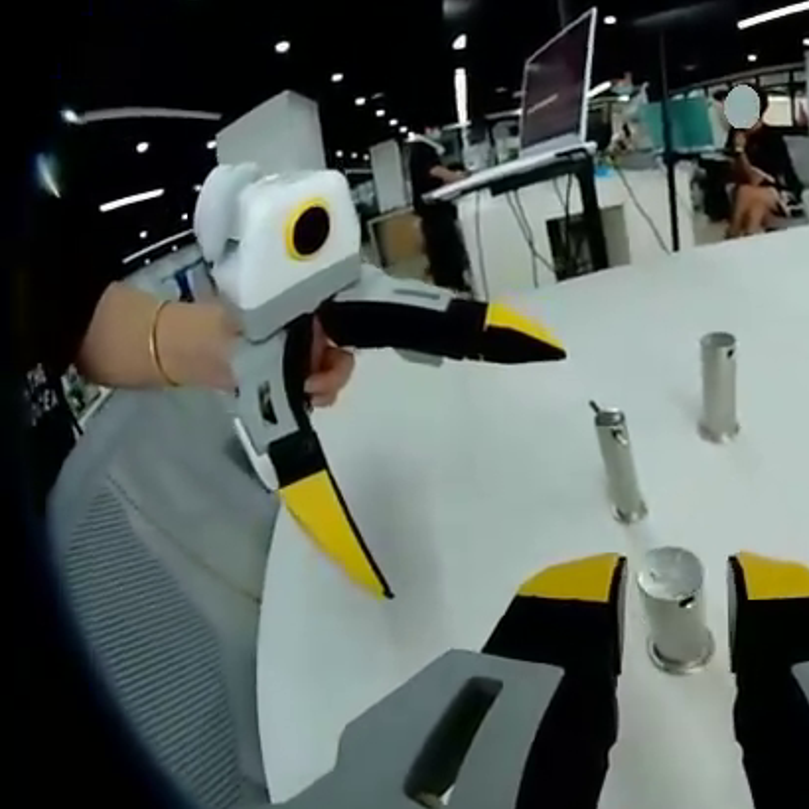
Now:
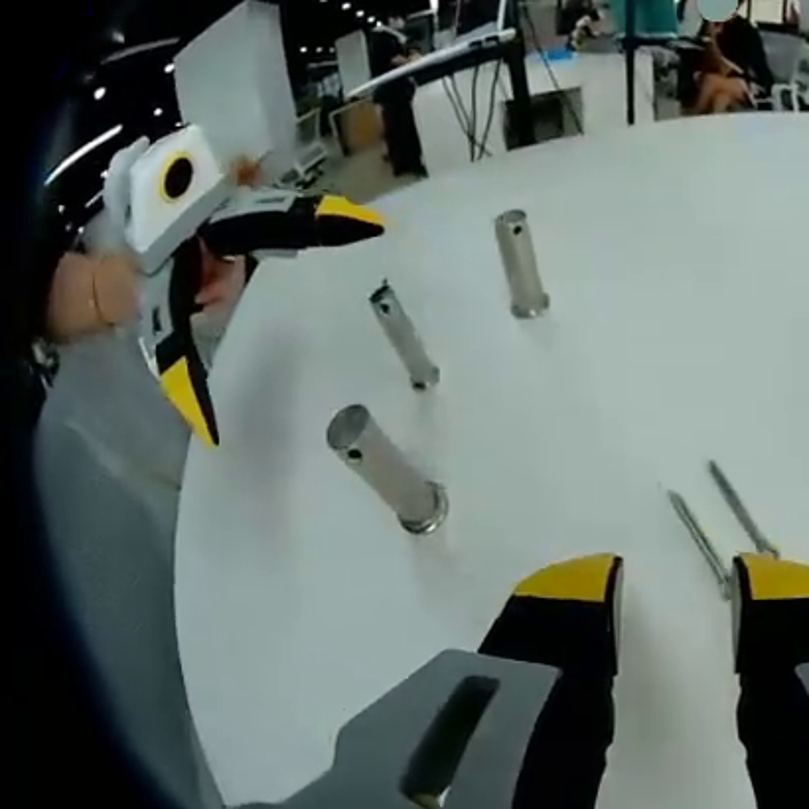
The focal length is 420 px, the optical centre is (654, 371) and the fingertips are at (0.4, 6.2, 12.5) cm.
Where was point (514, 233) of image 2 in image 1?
[725, 357]
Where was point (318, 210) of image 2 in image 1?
[487, 319]
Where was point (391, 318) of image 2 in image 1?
[618, 445]
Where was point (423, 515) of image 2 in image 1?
[690, 658]
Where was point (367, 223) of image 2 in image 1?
[546, 345]
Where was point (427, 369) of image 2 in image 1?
[637, 500]
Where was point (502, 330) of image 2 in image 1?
[697, 454]
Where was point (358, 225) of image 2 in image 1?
[533, 345]
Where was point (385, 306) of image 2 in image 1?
[615, 432]
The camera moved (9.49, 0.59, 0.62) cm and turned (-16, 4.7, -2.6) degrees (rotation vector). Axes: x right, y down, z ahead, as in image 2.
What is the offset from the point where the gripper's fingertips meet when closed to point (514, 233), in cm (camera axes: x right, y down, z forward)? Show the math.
In image 1: (725, 357)
Lens distortion: too large to triangulate
Depth ≈ 20.5 cm
Right of the camera ≈ -7.4 cm
Down from the camera ≈ -7.3 cm
Offset = (right, down, depth) - fingertips = (-7.4, -7.3, 20.5) - (0.4, 6.2, 12.5) = (-7.8, -13.5, 8.0) cm
If I closed now, would that point be between the fingertips? no
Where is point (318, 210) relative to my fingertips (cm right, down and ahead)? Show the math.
In image 1: (487, 319)
Lens distortion: too large to triangulate
Depth ≈ 16.8 cm
Right of the camera ≈ -19.1 cm
Down from the camera ≈ -9.2 cm
Offset = (right, down, depth) - fingertips = (-19.1, -9.2, 16.8) - (0.4, 6.2, 12.5) = (-19.5, -15.4, 4.3) cm
If I closed now, would that point be between the fingertips? no
